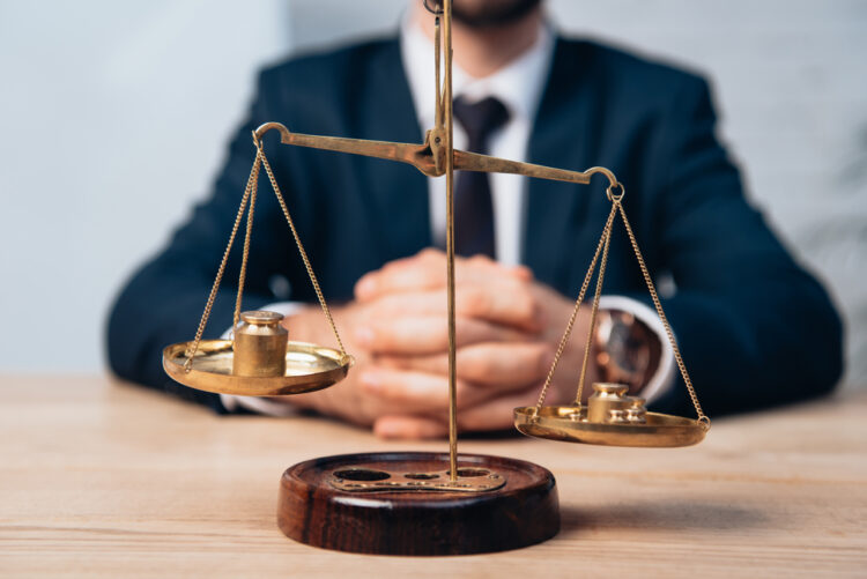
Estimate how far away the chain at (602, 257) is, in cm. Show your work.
Endpoints: (579, 174), (579, 406)
True size ≈ 10.3 cm
Size in the image = 406 - 174 = 232 px
Focal length ≈ 1400 px
Depth = focal length · true size / size in the image = 1400 · 10.3 / 232 = 62.2 cm
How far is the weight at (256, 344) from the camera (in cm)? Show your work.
Endpoints: (260, 310), (260, 377)
True size ≈ 3.1 cm
Size in the image = 377 - 310 = 67 px
Depth = focal length · true size / size in the image = 1400 · 3.1 / 67 = 64.8 cm
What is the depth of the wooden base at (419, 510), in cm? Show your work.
Endpoints: (277, 503), (559, 503)
True size ≈ 12.7 cm
Size in the image = 559 - 277 = 282 px
Depth = focal length · true size / size in the image = 1400 · 12.7 / 282 = 63.0 cm
